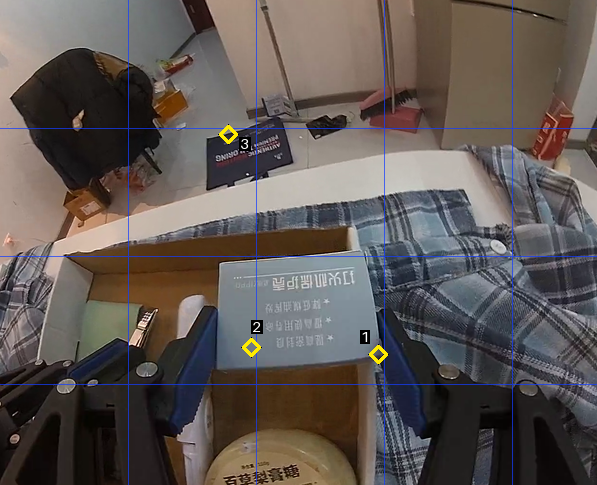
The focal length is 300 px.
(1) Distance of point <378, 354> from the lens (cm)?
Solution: 10.1 centimeters
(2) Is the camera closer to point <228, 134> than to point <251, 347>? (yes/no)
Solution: no
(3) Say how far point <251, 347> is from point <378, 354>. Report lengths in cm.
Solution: 4.7 centimeters
